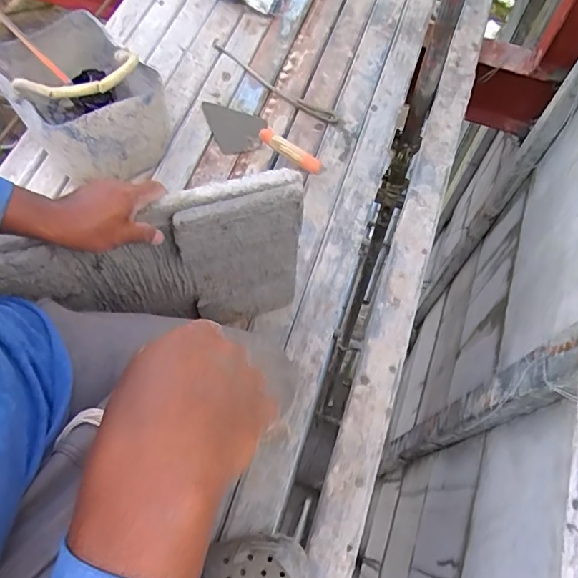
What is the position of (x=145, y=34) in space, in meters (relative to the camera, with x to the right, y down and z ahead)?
(-0.397, -0.704, 1.337)

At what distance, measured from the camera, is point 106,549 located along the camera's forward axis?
20.3 centimetres

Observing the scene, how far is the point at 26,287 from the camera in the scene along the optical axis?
619mm

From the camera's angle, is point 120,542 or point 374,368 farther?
point 374,368

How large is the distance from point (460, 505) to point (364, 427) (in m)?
0.403

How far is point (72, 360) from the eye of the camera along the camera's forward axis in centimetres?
56.2

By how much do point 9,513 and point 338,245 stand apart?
2.501 ft

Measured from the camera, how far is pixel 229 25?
4.390 feet

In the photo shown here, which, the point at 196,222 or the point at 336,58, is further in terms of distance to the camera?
the point at 336,58

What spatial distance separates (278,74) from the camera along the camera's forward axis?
1239mm

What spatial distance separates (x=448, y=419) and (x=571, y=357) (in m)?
0.552

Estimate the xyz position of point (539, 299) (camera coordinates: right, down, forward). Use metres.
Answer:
(0.530, 0.022, 1.019)

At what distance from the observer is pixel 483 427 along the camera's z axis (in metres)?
1.045

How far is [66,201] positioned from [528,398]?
75.5cm

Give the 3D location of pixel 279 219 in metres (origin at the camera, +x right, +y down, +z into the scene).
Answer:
(-0.013, -0.094, 0.660)

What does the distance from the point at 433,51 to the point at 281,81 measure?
0.370m

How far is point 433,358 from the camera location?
183.9cm

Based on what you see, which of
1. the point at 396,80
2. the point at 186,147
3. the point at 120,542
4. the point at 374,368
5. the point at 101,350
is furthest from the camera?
the point at 396,80

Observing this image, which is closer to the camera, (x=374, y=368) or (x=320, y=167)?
(x=374, y=368)

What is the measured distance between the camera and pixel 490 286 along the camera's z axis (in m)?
1.496

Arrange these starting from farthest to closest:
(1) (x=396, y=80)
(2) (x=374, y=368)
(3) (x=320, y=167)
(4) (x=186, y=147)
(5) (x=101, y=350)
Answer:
1. (1) (x=396, y=80)
2. (4) (x=186, y=147)
3. (3) (x=320, y=167)
4. (2) (x=374, y=368)
5. (5) (x=101, y=350)

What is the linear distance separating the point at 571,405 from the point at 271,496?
1.591 ft

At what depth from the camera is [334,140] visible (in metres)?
1.139
